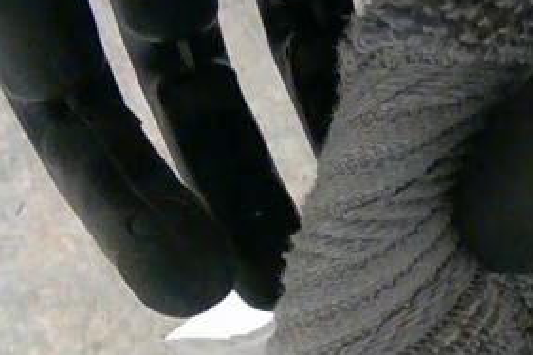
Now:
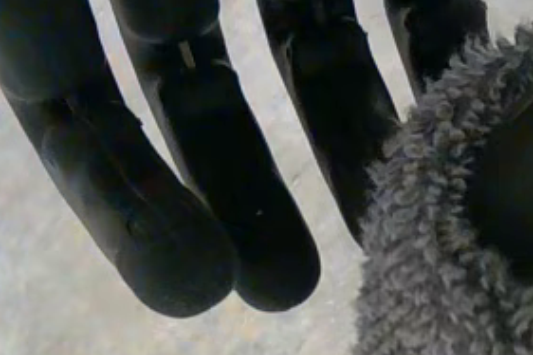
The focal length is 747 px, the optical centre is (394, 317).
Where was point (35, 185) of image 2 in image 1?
out of view
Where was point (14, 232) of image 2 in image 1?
out of view
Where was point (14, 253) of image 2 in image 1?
out of view
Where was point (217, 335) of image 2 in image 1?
out of view
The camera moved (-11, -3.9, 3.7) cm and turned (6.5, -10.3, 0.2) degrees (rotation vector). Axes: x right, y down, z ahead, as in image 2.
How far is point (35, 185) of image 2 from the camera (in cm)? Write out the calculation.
Match in image 1: out of view, so can't triangulate
Estimated depth ≈ 55.3 cm
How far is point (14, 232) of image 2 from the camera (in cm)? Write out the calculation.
Match in image 1: out of view, so can't triangulate
Estimated depth ≈ 55.2 cm
